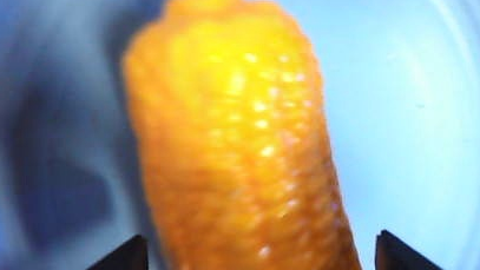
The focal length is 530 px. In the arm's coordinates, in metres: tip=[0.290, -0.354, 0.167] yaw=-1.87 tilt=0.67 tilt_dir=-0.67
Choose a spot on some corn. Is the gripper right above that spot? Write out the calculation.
Corn: pixel (244, 213)
Going straight down, the gripper lands at: (262, 248)
Error right in the image ≈ -0.004 m
Error up in the image ≈ 0.008 m
Image right, in the arm's axes = (cos(yaw), sin(yaw)) = (cos(-1.87), sin(-1.87)) = (-0.295, -0.956)
Image up, in the arm's axes = (-sin(yaw), cos(yaw)) = (0.956, -0.295)
Move = error right × image right + error up × image up = -0.004 × (-0.295, -0.956) + 0.008 × (0.956, -0.295) = (0.009, 0.001) m
Goal = tip + move = (0.290, -0.354) + (0.009, 0.001) = (0.299, -0.353) m
Length of the move = √(0.009² + 0.001²) = 0.009 m
Lined up (within 0.02 m)? 0.009 < 0.02, so yes
